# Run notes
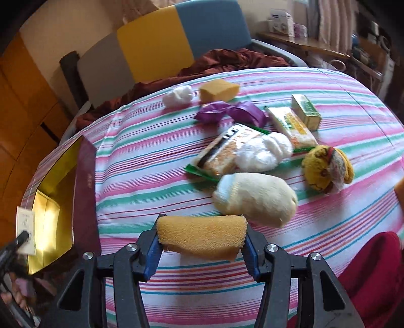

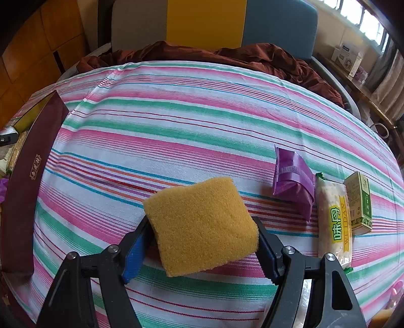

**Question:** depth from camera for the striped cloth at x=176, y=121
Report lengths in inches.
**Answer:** ~6.6 inches

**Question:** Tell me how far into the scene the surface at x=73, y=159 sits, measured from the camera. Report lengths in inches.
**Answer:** ~5.5 inches

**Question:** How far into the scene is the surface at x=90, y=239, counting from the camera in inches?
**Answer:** ~4.1 inches

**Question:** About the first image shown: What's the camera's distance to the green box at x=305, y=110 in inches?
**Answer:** ~7.6 inches

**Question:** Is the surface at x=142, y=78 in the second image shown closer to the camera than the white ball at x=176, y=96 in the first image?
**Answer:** Yes

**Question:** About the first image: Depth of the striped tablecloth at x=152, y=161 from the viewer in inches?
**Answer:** ~9.6 inches

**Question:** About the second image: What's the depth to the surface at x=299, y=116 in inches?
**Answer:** ~7.5 inches

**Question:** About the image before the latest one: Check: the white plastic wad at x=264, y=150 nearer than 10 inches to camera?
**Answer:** Yes

